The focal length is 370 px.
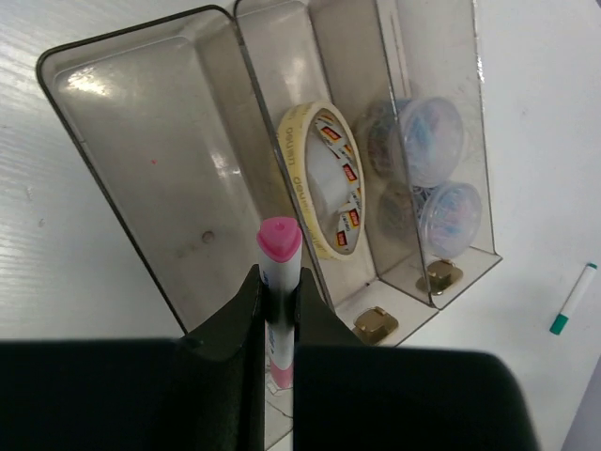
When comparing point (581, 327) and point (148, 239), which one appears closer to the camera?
point (148, 239)

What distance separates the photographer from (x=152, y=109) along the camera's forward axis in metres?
0.199

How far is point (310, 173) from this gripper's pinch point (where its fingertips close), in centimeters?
7.6

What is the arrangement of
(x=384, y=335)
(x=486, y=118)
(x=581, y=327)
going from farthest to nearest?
(x=581, y=327), (x=486, y=118), (x=384, y=335)

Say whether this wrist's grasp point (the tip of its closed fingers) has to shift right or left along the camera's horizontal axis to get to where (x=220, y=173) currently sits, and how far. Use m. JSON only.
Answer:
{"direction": "left", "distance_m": 0.043}

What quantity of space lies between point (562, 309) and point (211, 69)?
0.596m

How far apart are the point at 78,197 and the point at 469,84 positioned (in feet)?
0.829

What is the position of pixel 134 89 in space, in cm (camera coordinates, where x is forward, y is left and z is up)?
(19.2, 8.7, 7.3)

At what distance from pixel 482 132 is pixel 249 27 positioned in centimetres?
17.1

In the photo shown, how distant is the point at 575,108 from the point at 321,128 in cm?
36.1

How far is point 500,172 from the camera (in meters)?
0.379

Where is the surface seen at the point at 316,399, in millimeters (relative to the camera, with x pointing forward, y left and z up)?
(31, -1, -15)

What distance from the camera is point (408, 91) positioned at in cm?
29.1

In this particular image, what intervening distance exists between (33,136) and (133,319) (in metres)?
0.115

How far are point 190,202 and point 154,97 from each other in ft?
0.203

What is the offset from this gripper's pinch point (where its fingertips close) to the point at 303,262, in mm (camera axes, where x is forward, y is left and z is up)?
(66, -9, -3)

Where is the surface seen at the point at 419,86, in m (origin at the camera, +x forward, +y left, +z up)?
(0.285, -0.094, 0.110)

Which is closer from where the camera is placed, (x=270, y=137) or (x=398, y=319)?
(x=270, y=137)

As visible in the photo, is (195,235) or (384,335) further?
(384,335)

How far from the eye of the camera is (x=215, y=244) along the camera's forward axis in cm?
23.7

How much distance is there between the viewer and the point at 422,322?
264mm

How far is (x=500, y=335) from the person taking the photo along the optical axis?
0.467 metres

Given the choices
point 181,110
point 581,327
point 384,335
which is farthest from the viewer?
point 581,327

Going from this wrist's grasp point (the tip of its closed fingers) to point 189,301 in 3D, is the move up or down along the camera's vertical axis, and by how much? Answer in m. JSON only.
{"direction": "down", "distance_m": 0.030}

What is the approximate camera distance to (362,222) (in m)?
0.262

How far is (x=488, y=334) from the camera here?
1.475ft

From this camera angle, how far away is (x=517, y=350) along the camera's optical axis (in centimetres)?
50.3
